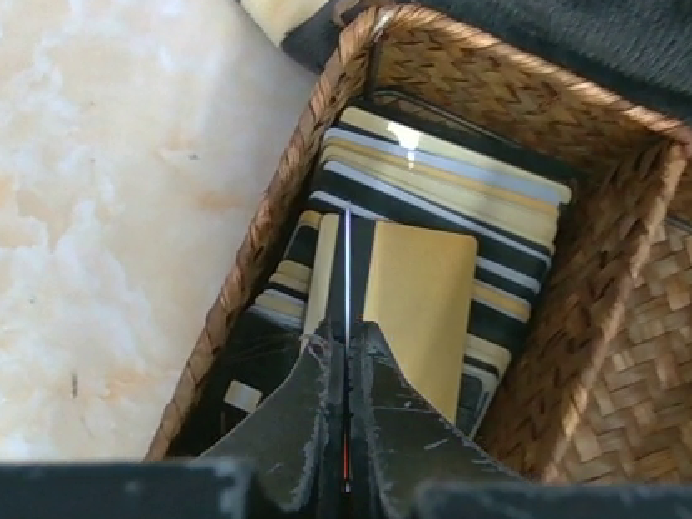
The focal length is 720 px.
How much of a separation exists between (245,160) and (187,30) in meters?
0.053

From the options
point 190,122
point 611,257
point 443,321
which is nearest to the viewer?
point 611,257

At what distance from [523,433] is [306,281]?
85mm

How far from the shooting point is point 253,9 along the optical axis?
0.251 m

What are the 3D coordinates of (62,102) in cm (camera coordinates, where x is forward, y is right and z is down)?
(26.1, -10.3, -5.7)

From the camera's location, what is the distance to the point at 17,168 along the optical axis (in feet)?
0.850

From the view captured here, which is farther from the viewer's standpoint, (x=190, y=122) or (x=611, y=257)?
(x=190, y=122)

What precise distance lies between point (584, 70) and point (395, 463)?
14.3 centimetres

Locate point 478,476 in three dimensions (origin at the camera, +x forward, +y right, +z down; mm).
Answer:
(75, 14, 23)

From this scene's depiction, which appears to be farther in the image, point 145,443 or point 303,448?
point 145,443

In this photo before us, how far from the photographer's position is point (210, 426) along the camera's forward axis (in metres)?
0.243

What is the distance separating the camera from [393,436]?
90mm

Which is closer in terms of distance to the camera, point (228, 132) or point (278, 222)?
point (278, 222)

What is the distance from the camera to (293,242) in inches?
9.59

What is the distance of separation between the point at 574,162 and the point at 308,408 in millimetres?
182

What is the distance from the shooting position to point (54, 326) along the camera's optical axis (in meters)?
0.257

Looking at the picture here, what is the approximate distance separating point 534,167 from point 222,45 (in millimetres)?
123

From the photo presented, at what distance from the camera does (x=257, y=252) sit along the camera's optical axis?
0.616 feet

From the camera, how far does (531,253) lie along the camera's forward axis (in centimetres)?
24.8

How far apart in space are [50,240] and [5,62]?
0.068 m

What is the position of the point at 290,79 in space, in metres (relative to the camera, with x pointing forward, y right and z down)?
(0.264, -0.020, -0.067)

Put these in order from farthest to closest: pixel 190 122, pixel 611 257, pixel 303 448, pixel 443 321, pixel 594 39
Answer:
pixel 190 122, pixel 443 321, pixel 611 257, pixel 594 39, pixel 303 448

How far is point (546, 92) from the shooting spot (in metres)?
0.201
